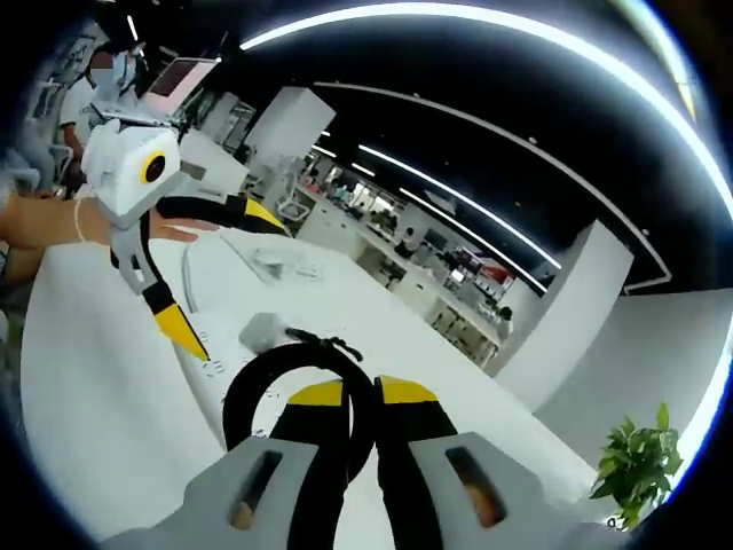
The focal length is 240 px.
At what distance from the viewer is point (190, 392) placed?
18.7 centimetres

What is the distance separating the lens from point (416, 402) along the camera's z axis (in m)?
0.083

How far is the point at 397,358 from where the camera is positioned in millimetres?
567

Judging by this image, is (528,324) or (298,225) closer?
(528,324)

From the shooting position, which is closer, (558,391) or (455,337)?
(558,391)

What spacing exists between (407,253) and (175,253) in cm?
305.2

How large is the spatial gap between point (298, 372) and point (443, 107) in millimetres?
3211

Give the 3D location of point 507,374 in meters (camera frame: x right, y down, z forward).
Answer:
(1.526, 1.051, 2.099)

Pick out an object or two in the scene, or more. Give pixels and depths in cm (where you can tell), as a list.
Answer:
- desk [102,390]
- charger [265,332]: 16.1 cm
- cable coil [238,399]
- plant [631,472]

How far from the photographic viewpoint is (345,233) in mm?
2889

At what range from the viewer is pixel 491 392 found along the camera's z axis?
0.716 metres

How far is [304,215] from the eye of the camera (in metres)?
3.280

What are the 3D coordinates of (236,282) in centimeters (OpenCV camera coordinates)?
(-25.0, 1.4, 42.9)

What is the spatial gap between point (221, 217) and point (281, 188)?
3747 millimetres

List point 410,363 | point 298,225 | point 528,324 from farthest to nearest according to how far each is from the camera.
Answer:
point 298,225
point 528,324
point 410,363

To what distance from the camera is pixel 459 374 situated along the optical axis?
2.338 ft

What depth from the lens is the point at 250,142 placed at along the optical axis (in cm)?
420.1

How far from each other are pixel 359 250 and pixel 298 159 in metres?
1.954
